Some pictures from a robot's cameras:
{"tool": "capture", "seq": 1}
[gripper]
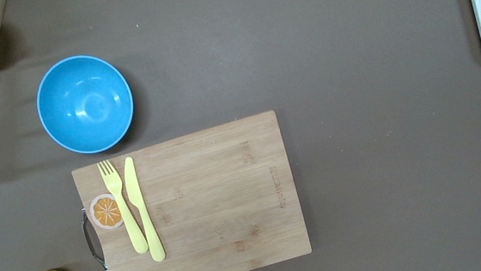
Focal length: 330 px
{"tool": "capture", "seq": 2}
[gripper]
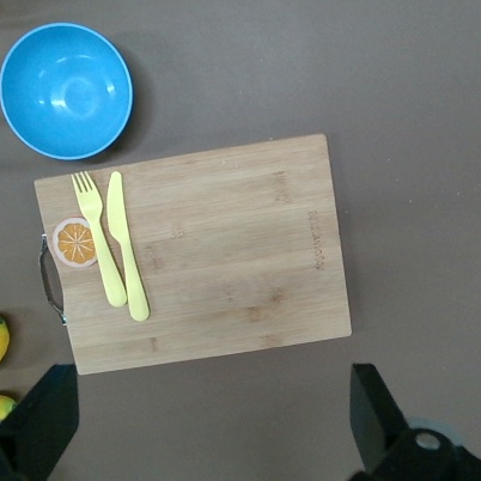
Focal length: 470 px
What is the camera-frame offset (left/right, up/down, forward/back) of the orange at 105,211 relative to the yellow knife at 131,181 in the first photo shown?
left by 44 millimeters, then down by 46 millimeters, then forward by 6 millimeters
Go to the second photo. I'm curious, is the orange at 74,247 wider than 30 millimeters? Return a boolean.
true
